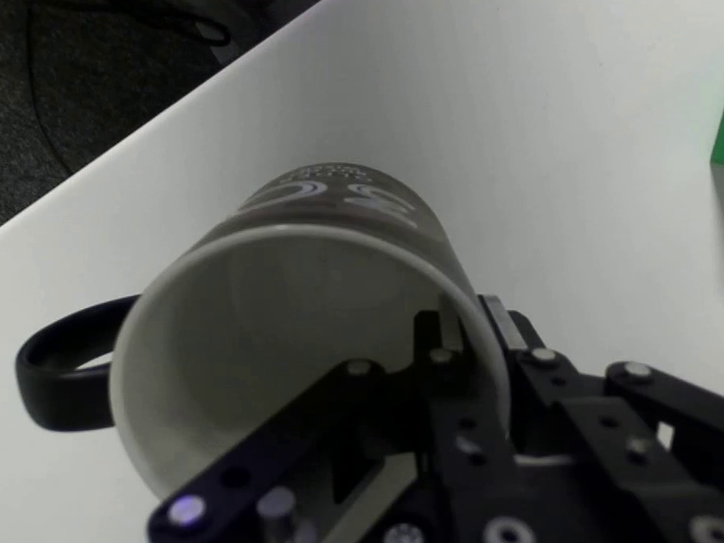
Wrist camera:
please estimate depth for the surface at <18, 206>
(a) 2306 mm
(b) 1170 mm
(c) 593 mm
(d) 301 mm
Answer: b
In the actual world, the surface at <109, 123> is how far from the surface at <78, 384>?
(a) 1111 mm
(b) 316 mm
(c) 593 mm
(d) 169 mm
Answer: a
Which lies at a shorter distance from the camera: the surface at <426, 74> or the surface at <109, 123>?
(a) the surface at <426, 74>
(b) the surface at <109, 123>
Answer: a
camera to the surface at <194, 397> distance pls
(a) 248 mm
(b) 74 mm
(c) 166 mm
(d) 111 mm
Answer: c
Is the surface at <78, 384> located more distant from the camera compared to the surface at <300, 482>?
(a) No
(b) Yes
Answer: b
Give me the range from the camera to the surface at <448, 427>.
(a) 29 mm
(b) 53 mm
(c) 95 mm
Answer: c
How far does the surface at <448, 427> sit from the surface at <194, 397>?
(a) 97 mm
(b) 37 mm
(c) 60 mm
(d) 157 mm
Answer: a
